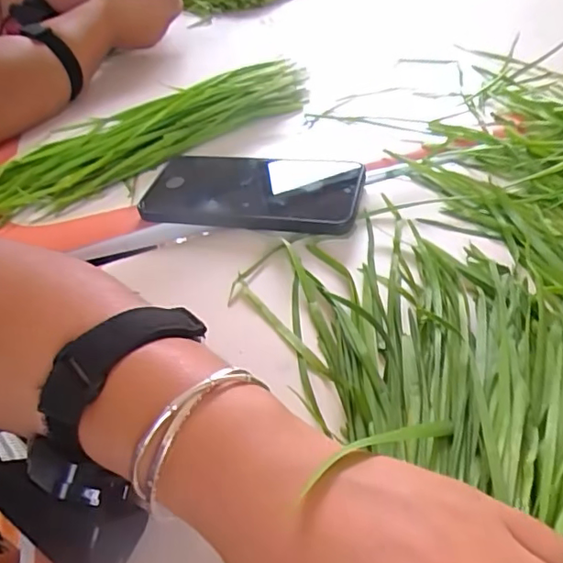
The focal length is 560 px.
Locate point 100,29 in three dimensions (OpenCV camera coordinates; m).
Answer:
(-0.208, -0.288, 0.624)

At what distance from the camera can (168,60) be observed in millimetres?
704

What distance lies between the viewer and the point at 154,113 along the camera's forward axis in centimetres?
48.3

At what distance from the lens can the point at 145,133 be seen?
479mm

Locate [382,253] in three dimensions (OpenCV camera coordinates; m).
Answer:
(0.068, -0.019, 0.370)

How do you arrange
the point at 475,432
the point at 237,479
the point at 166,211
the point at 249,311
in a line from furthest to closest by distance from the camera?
the point at 166,211 > the point at 249,311 > the point at 475,432 > the point at 237,479

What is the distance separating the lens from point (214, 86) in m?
0.488

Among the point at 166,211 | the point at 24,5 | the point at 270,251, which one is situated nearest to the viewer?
the point at 270,251

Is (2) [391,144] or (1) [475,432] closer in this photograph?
(1) [475,432]

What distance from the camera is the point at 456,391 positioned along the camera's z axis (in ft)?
0.879

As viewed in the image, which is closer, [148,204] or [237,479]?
[237,479]

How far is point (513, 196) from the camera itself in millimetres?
395

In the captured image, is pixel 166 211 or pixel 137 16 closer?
pixel 166 211

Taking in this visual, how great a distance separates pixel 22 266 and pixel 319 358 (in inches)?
6.51

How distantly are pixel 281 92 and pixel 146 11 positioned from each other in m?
0.241

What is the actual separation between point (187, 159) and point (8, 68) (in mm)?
214

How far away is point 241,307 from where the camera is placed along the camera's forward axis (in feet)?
1.142

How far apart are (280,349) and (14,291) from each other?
0.143m

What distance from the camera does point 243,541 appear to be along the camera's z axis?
0.179m

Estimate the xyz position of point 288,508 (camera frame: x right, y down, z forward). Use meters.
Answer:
(0.002, 0.072, 0.180)

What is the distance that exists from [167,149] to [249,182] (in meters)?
0.102

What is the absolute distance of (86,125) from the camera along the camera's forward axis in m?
0.515

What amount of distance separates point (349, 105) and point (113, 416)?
40.1 cm
